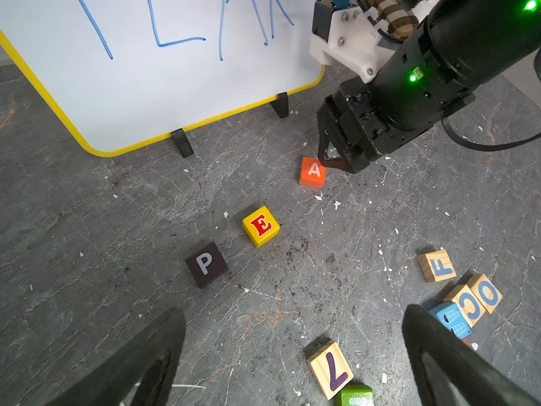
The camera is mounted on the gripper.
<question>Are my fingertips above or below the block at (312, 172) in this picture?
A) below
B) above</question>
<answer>A</answer>
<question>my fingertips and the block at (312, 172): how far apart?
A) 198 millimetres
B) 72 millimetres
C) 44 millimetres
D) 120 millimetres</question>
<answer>A</answer>
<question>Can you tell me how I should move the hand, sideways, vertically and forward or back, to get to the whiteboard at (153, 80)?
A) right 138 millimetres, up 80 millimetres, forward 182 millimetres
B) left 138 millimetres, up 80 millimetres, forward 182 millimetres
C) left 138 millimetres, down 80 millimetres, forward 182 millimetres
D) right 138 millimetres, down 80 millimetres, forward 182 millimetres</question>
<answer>B</answer>
